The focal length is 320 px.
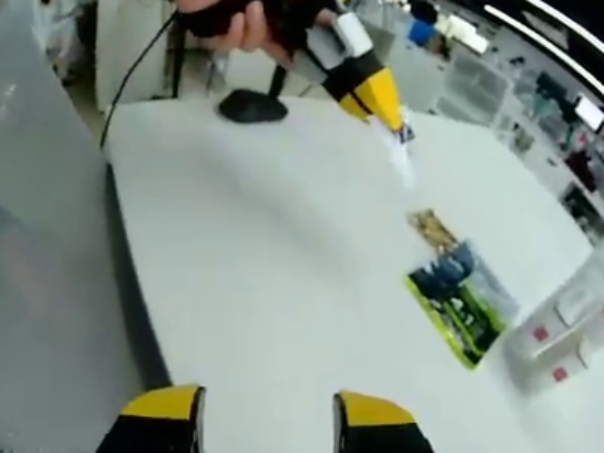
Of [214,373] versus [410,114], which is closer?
[214,373]

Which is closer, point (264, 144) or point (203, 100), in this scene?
point (264, 144)

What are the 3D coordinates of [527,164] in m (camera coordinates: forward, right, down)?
(1.906, 1.671, -0.472)

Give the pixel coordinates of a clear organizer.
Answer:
(575,320)

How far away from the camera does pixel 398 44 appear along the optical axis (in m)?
2.445

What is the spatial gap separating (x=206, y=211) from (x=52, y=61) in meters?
1.829

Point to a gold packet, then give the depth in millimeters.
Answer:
[430, 229], 383 millimeters

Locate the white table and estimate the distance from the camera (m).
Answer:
(271, 274), 0.257 m

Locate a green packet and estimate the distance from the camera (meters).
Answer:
(460,299), 0.311 meters

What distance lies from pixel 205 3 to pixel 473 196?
0.506 m

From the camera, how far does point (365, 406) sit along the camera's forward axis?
0.302 feet

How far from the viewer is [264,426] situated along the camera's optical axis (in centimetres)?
17.3

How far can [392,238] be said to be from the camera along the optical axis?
0.344m

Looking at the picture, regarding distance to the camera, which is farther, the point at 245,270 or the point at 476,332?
the point at 476,332

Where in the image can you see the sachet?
[407,158]

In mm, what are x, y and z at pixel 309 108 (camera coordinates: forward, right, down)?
(516, 16, -199)

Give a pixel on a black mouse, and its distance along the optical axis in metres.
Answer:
[253,105], 0.418 metres

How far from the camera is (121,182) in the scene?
270 mm

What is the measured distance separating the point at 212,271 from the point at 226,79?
1904mm

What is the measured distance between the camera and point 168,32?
1.390m

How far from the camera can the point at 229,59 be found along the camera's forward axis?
5.709 feet

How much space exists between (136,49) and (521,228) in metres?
1.753

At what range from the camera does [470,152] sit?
0.691 m
